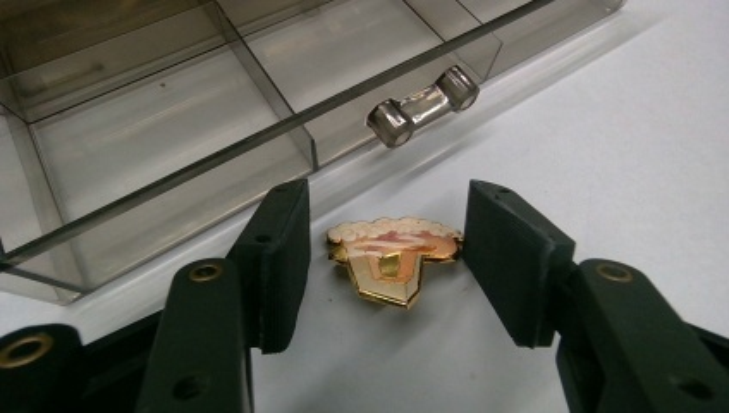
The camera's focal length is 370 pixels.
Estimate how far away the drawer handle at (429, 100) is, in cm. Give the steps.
Actual size ≈ 3.4 cm
Edge pixels: (375, 132), (471, 77)
Size in pixels = sqrt((471 - 375)^2 + (132 - 77)^2) = 111 px
Depth = focal length * actual size / size in pixels = 370 * 3.4 / 111 = 11.3 cm
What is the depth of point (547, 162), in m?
0.123
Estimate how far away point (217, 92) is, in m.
0.133
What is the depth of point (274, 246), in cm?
7.0
